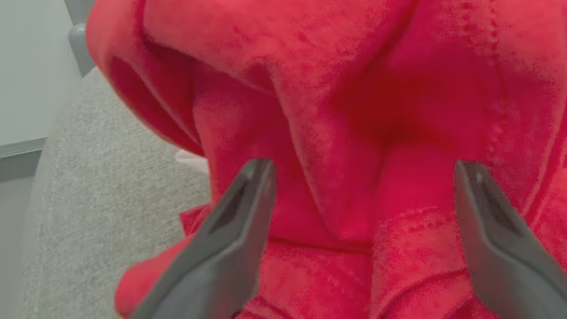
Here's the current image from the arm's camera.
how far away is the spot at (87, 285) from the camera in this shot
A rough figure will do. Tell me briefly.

Maybe 0.21 m.

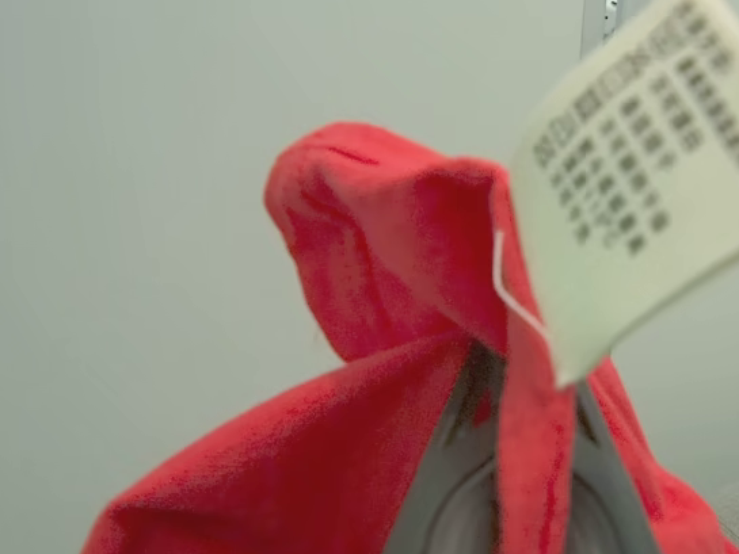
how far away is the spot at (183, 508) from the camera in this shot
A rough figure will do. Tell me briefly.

Maybe 0.09 m.

